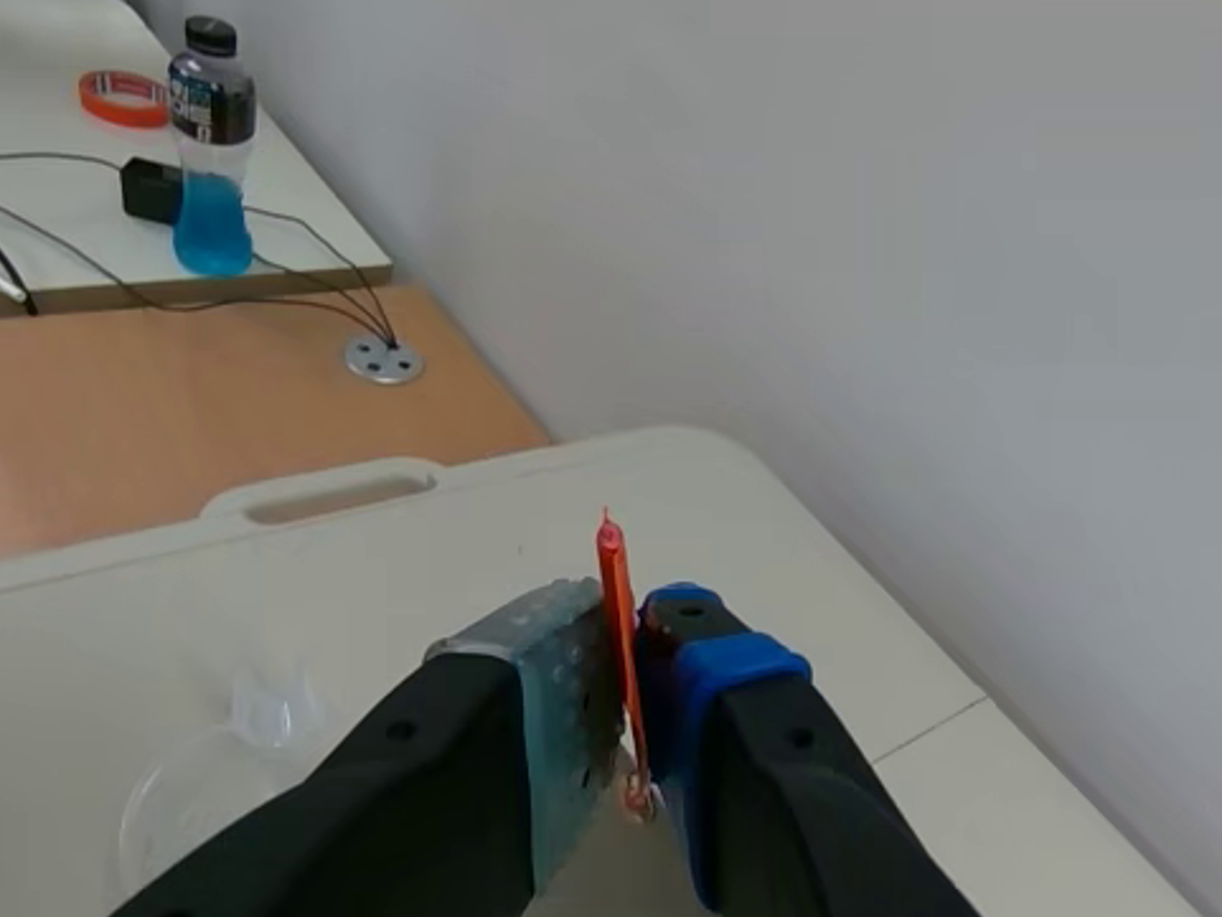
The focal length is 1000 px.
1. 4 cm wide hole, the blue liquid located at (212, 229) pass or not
no
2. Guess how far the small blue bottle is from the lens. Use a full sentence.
From the viewpoint of this photo, the small blue bottle is 83.9 cm away.
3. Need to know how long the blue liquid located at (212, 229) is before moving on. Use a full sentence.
The maximum extent of the blue liquid located at (212, 229) is roughly 9.0 cm.
